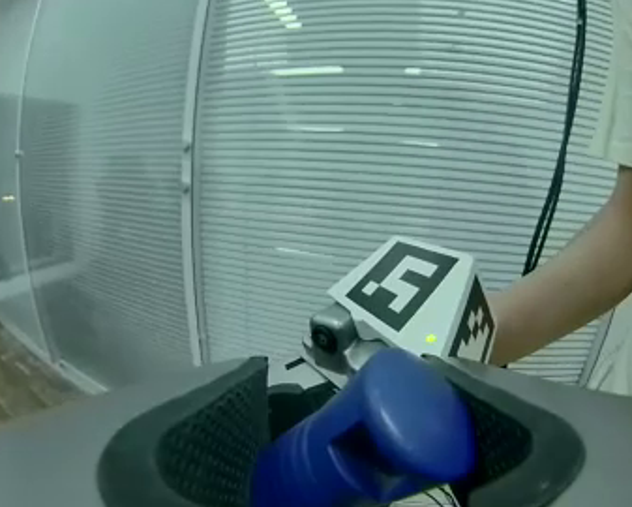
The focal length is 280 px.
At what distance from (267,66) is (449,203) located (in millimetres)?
659

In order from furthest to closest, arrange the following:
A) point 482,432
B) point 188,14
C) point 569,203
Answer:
point 188,14, point 569,203, point 482,432

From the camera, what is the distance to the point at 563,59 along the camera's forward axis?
19.64 inches

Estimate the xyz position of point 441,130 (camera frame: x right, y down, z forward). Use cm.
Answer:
(32.7, -31.8, 65.2)

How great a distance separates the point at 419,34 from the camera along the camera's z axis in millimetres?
597

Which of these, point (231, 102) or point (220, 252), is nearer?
point (231, 102)

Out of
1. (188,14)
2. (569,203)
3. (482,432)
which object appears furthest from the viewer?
(188,14)

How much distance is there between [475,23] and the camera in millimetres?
545

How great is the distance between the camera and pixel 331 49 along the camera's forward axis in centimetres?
67.0

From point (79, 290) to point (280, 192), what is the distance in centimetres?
118.2

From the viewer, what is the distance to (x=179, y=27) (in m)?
0.750

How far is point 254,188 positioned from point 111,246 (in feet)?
2.335

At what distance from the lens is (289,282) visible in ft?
2.876

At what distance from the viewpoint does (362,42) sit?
64.3 centimetres

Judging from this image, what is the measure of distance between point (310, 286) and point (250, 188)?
34.7 cm

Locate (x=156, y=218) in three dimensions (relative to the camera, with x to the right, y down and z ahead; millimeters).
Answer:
(-568, -113, 941)

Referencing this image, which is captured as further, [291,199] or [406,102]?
[291,199]

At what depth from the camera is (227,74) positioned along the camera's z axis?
2.505 feet

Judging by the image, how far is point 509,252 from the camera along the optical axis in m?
0.680

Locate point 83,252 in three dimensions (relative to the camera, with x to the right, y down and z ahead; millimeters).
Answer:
(-1063, 21, 1120)

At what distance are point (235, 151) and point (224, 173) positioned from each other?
80 mm

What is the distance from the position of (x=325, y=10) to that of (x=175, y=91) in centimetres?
54.8
